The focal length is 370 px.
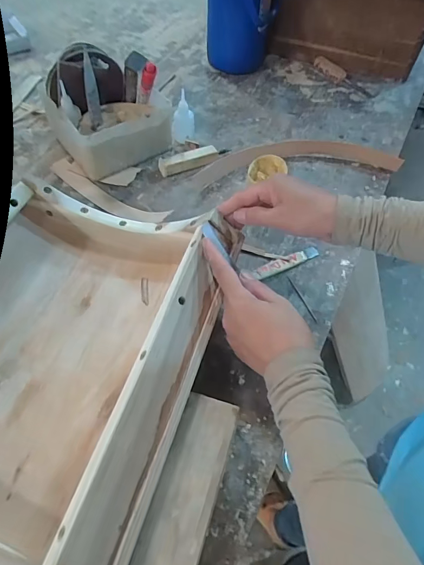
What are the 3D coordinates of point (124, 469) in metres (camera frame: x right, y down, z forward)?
(-0.065, 0.138, 0.276)

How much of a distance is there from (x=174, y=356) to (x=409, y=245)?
9.17 inches

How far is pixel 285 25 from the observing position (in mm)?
759

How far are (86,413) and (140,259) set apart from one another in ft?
0.65

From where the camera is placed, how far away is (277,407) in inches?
11.48

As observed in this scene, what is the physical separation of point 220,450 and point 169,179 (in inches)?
16.47

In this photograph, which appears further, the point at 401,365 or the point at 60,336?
the point at 401,365

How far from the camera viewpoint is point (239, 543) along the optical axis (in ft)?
1.10

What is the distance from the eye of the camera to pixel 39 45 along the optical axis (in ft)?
2.65

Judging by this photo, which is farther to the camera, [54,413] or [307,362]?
[54,413]

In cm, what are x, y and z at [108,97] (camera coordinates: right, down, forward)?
(-16.5, -29.6, 59.1)

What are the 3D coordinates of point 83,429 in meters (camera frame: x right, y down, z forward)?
(-0.123, 0.141, 0.358)

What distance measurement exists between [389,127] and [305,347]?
0.56 m

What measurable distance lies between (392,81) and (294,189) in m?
0.58

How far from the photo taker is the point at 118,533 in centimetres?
26.1

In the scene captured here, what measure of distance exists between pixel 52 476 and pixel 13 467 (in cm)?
4.3

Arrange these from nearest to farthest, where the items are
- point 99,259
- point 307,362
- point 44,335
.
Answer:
point 307,362 < point 44,335 < point 99,259

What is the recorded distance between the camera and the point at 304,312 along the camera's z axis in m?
0.47

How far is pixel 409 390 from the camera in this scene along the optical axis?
4.113ft

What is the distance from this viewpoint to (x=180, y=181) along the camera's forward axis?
59.3 centimetres

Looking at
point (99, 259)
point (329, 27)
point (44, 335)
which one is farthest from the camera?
point (329, 27)

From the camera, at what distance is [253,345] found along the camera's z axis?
32.5 centimetres

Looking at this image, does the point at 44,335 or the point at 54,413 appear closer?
the point at 54,413
